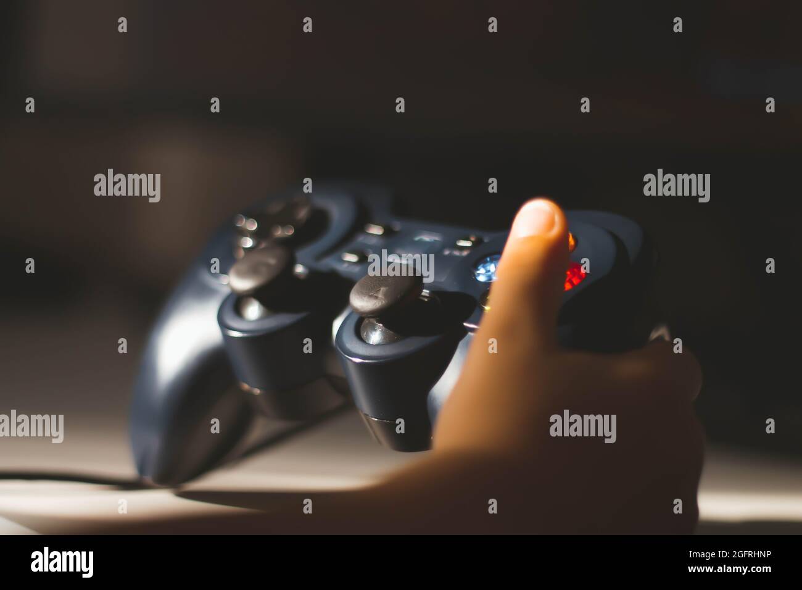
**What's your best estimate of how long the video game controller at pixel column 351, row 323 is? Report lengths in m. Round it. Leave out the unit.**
0.14

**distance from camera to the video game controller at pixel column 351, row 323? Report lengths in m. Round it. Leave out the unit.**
0.25

